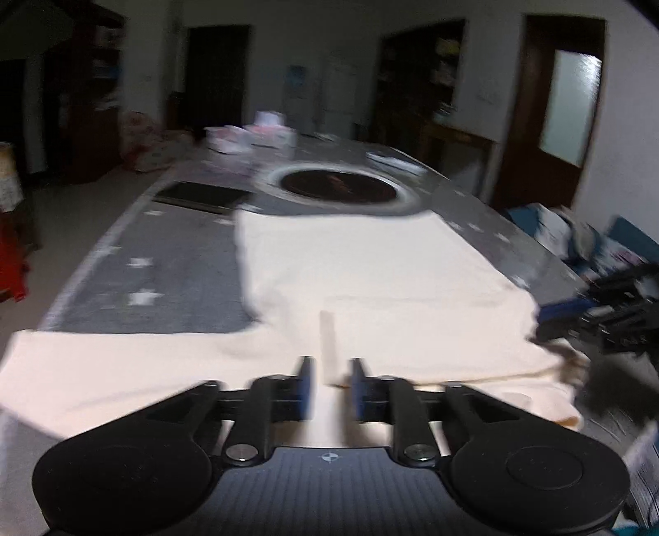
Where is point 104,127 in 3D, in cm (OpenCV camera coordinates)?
(-278.2, -198.7, 257.3)

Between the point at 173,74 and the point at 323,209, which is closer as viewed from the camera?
the point at 323,209

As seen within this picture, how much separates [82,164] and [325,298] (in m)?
3.93

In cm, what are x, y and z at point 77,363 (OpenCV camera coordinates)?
(-17.9, 5.1, 15.5)

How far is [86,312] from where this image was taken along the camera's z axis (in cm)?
20.3

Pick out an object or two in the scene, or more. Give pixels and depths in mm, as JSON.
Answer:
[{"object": "cream long-sleeved shirt", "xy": [362, 264], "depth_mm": 301}, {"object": "grey star-patterned table", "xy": [136, 264], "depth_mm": 269}]

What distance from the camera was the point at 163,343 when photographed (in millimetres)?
186

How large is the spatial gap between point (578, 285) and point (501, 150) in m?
2.36

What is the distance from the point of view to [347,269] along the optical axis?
290 millimetres

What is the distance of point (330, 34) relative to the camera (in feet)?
11.74

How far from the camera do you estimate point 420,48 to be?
2973mm

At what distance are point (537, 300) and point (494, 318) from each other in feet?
0.38

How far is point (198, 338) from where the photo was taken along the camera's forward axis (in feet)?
0.64

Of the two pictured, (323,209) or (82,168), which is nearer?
(323,209)

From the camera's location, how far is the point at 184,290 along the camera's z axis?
0.25 m

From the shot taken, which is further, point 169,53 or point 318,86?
point 318,86

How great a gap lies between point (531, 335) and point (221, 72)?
512.2 cm

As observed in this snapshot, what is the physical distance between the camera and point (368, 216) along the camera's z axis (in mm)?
434
